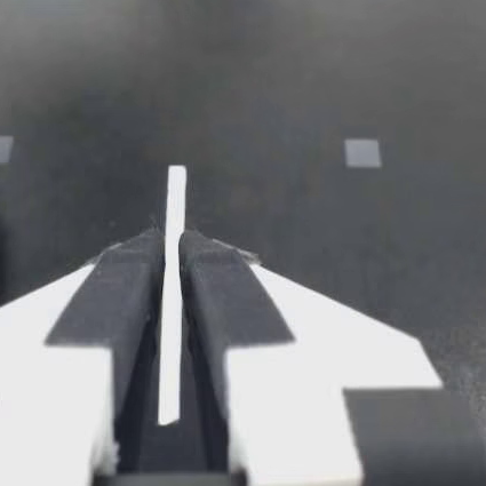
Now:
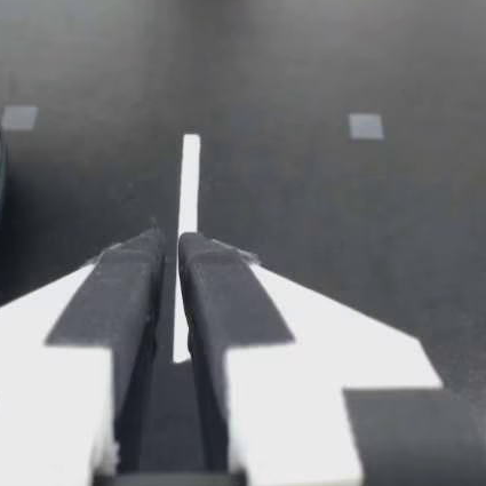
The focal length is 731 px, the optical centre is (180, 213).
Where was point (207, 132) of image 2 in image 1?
[193, 161]
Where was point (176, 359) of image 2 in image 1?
[160, 419]
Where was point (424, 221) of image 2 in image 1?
[423, 260]
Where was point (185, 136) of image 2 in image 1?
[170, 168]
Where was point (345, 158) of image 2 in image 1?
[340, 189]
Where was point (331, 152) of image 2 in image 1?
[324, 183]
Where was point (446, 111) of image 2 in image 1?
[447, 134]
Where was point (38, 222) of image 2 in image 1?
[14, 267]
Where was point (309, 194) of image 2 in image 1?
[301, 232]
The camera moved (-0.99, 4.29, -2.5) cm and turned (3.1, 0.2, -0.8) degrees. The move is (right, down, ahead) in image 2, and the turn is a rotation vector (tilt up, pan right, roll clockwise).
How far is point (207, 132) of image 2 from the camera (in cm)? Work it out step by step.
In image 1: (193, 161)
Lens distortion: small
Corrected for the turn = (193, 161) rotated by (-3.1, -0.2, 0.8) degrees = (191, 201)
Shift in y = 201 − 132 = 69 px
Pixels from centre = 201 − 213 = -12 px
Depth = (focal length × move down − pixels from centre × move ahead) ÷ shift = (731 × 4.29 − (-12) × (-2.5)) ÷ 69 = (3135.99 − 30) ÷ 69 = 3105.99 ÷ 69 = 45.0 cm
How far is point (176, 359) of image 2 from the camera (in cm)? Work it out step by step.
In image 1: (160, 419)
Lens distortion: small
Corrected for the turn = (160, 419) rotated by (-3.1, -0.2, 0.8) degrees = (154, 462)
Shift in y = 462 − 359 = 103 px
Pixels from centre = 462 − 213 = 249 px
Depth = (focal length × move down − pixels from centre × move ahead) ÷ shift = (731 × 4.29 − 249 × (-2.5)) ÷ 103 = (3135.99 − (-622.5)) ÷ 103 = 3758.49 ÷ 103 = 36.5 cm
